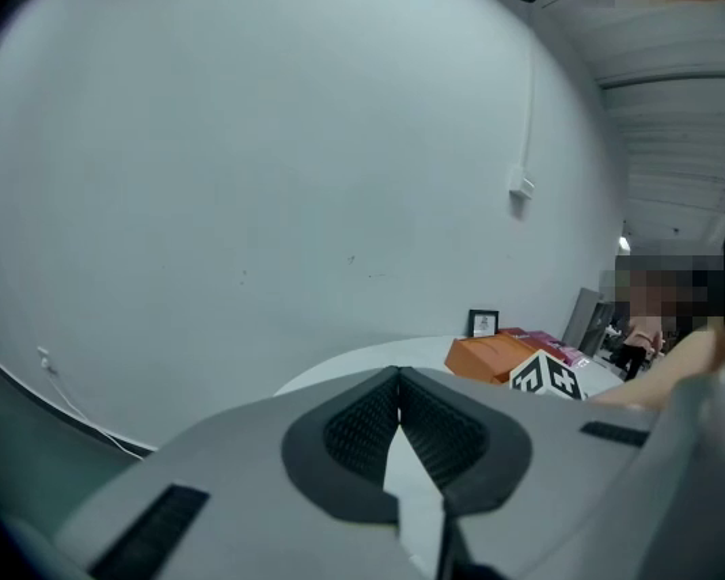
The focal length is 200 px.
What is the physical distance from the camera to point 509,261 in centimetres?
63.7

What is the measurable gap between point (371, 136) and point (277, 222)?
0.294m

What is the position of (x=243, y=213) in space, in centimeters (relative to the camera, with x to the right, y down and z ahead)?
(-26.2, -15.9, 40.5)

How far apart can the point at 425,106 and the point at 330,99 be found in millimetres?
248

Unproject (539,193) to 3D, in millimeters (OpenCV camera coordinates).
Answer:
(688, -371, 574)

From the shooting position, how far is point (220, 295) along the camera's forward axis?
446mm

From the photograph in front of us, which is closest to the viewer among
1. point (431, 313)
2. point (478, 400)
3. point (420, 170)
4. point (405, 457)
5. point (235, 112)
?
point (478, 400)

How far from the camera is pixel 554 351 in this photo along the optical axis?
57.0cm

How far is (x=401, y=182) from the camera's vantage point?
462 millimetres

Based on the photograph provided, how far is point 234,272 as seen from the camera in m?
0.439

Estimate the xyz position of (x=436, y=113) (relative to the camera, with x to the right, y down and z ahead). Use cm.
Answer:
(18.5, -47.0, 40.8)

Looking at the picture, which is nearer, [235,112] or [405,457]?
[405,457]

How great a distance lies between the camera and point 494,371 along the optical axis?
0.383 m

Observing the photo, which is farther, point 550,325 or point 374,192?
point 550,325

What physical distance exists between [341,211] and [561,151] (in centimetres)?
101.4

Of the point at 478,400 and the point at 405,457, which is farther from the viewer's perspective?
the point at 405,457

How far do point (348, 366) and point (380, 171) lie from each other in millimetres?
460

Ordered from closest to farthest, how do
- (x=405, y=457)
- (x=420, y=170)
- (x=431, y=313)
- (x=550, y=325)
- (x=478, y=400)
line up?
(x=478, y=400) < (x=405, y=457) < (x=420, y=170) < (x=431, y=313) < (x=550, y=325)

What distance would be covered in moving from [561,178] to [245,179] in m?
1.179

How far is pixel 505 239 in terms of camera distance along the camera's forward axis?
600mm

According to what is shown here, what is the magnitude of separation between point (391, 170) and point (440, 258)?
0.281m

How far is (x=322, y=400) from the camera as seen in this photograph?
76 millimetres

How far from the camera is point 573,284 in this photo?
0.856 meters
